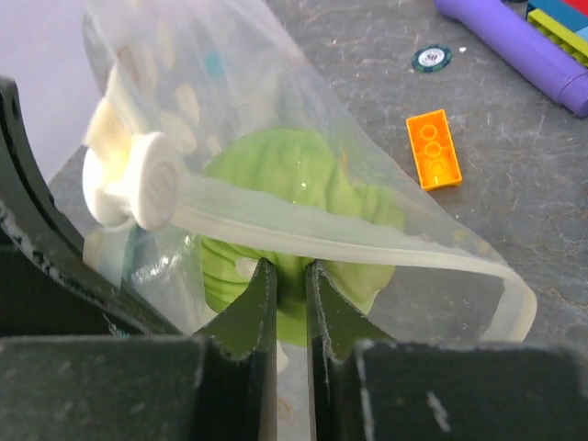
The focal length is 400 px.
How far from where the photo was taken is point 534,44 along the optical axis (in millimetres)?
339

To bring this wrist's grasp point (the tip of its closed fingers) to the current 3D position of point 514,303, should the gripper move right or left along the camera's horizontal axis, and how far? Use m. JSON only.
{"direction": "right", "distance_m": 0.150}

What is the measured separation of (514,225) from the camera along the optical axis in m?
0.296

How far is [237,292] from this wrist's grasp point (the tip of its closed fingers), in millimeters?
23

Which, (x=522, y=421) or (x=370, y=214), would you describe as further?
(x=370, y=214)

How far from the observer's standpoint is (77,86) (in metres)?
0.628

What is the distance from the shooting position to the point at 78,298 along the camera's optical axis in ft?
0.393

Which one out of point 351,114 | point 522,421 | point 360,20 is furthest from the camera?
point 360,20

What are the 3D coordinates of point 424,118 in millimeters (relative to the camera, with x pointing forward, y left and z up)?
(333, -110, 86)

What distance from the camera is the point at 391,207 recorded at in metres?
0.140

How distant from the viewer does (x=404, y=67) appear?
0.427 m

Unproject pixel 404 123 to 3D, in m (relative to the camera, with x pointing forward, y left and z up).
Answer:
(0.386, -0.108, 0.095)

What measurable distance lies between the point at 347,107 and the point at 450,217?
17.4 centimetres

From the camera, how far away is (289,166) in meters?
0.131

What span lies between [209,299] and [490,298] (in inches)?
8.41

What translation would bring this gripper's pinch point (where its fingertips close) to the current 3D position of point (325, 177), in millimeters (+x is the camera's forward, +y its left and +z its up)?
(-20, -10, 31)

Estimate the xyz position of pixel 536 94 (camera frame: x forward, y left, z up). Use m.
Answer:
(0.349, -0.216, 0.113)

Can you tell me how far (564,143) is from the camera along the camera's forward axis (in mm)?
315

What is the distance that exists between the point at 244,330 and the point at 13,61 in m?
0.654

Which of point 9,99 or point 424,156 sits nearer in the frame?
point 9,99

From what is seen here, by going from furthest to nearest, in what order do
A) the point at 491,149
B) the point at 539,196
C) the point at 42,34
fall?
1. the point at 42,34
2. the point at 491,149
3. the point at 539,196

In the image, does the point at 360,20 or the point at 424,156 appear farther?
the point at 360,20

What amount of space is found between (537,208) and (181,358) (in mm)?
326

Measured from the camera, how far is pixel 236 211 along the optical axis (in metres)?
0.126

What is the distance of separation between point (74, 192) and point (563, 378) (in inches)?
23.01

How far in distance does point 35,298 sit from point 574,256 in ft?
1.015

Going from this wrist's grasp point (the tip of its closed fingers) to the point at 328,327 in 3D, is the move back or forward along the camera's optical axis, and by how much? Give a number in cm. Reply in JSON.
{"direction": "back", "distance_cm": 6.6}
